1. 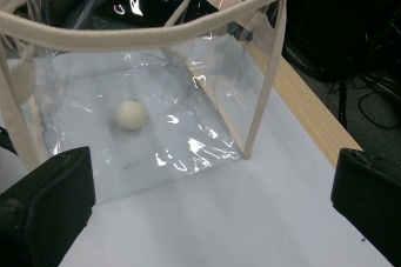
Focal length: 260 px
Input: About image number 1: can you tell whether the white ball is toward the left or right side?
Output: left
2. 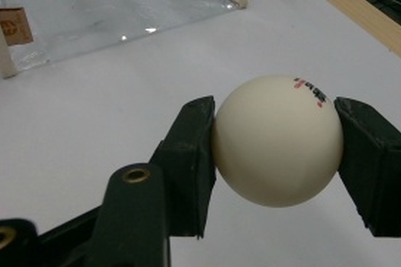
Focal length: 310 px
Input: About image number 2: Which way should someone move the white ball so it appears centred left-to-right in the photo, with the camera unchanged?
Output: left
